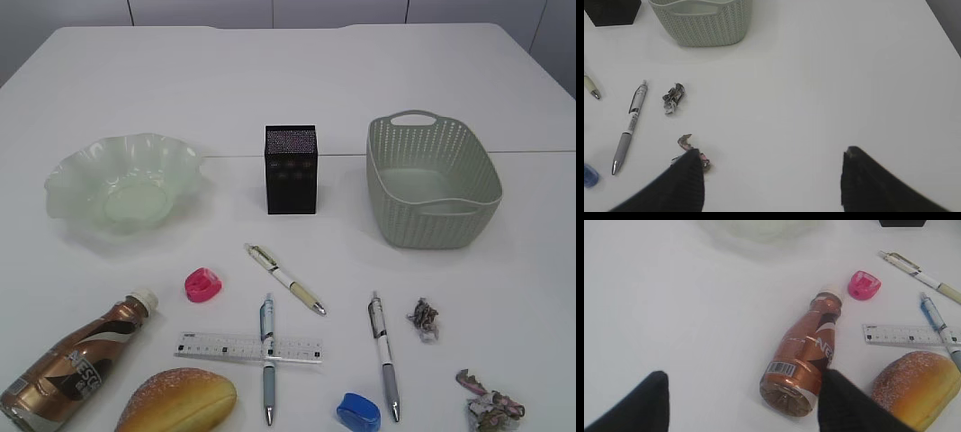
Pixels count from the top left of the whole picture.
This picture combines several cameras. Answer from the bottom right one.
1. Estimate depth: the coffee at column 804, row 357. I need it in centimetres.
33.9 centimetres
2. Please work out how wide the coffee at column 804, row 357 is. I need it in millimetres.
52 millimetres
